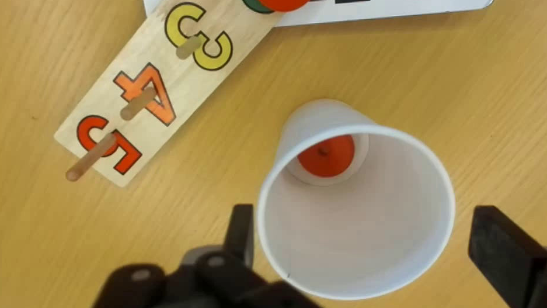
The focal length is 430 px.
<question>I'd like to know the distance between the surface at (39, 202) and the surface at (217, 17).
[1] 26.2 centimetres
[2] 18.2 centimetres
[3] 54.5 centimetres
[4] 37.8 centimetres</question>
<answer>2</answer>
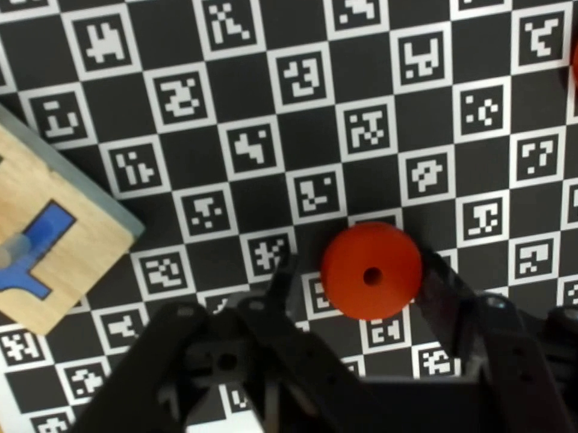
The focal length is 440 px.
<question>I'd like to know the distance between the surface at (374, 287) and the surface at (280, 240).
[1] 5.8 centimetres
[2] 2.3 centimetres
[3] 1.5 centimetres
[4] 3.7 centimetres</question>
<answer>4</answer>
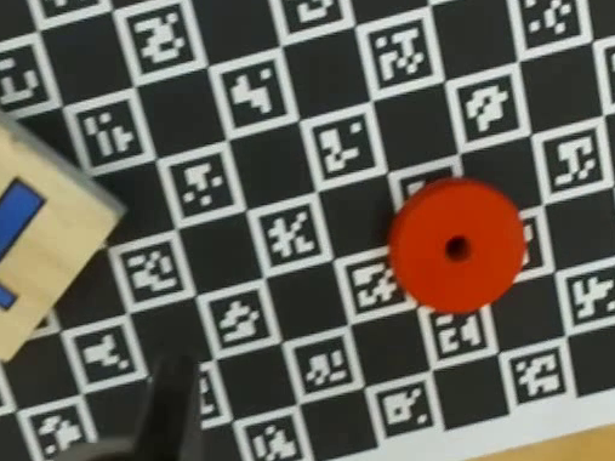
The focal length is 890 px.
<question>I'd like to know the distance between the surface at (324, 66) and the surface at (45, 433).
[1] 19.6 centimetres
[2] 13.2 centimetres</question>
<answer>2</answer>
